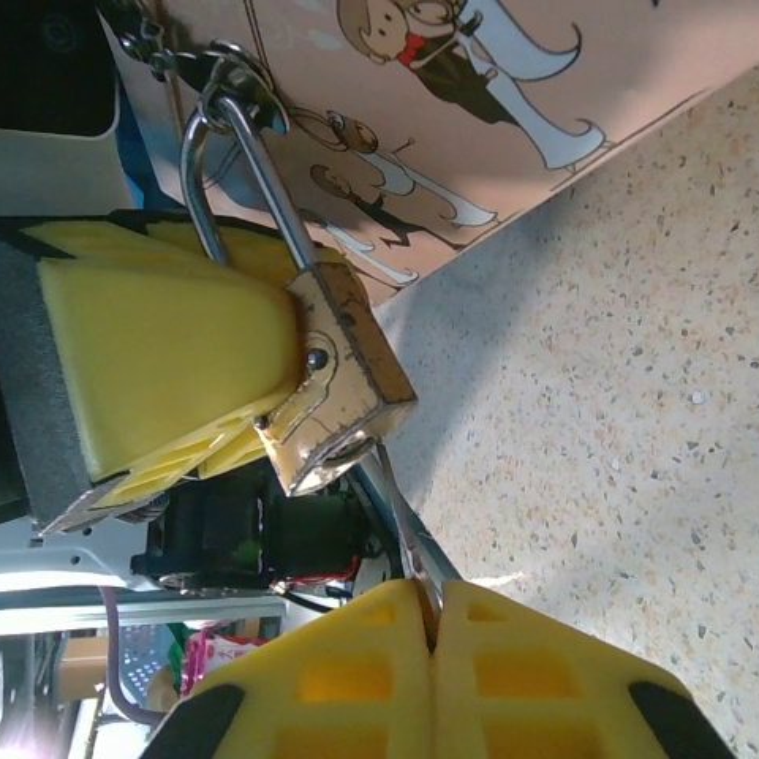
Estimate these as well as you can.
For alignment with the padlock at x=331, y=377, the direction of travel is left.
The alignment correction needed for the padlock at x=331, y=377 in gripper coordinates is 0.015 m left and 0.034 m up.
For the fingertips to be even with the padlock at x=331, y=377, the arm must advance 0.012 m.
